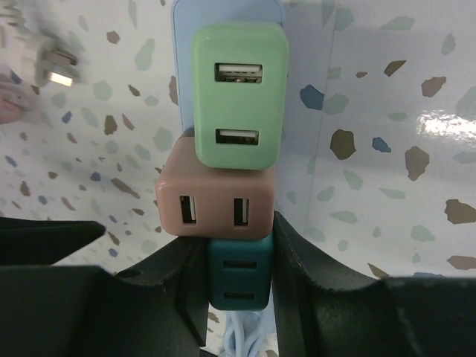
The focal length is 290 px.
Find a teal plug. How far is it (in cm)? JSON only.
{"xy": [240, 264], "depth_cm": 10.0}
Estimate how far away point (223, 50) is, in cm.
7.4
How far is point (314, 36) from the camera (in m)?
0.148
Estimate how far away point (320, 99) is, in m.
0.163
